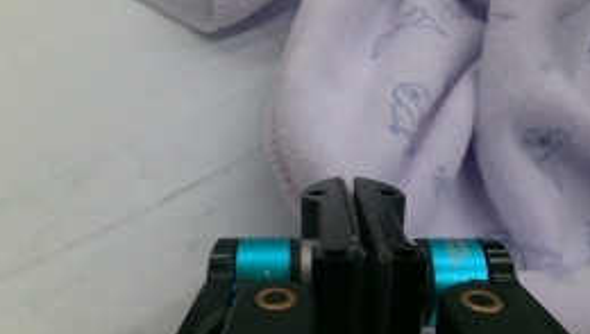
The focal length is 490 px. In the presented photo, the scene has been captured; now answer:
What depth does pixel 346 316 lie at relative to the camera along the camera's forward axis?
79 millimetres

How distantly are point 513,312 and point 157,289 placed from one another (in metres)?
0.10

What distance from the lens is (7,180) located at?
14.9cm

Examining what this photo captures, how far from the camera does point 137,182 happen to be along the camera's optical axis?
15.4cm

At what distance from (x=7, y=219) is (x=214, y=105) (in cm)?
7.5

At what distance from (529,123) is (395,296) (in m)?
0.10

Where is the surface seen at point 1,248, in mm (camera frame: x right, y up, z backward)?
(-81, -23, -135)

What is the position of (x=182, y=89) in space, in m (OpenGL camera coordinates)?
(-0.041, 0.028, -0.182)

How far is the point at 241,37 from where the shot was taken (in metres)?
0.20

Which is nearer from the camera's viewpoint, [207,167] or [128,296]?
[128,296]

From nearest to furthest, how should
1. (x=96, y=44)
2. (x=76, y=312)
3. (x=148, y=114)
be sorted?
(x=76, y=312) < (x=148, y=114) < (x=96, y=44)

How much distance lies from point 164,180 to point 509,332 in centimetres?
11.7

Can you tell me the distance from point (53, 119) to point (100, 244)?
53 mm

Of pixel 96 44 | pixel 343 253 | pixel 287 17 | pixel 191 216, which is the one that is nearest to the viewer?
pixel 343 253

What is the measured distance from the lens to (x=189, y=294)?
133 mm

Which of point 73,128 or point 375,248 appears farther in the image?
point 73,128

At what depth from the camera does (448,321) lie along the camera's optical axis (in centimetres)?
7.0

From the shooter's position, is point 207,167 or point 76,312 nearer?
point 76,312

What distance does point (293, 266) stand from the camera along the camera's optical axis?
0.08 metres

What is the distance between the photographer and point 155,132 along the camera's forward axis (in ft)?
0.55

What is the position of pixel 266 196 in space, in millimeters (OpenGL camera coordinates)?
(-9, -10, -157)

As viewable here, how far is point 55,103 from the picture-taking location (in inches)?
6.72

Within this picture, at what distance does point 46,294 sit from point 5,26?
118mm
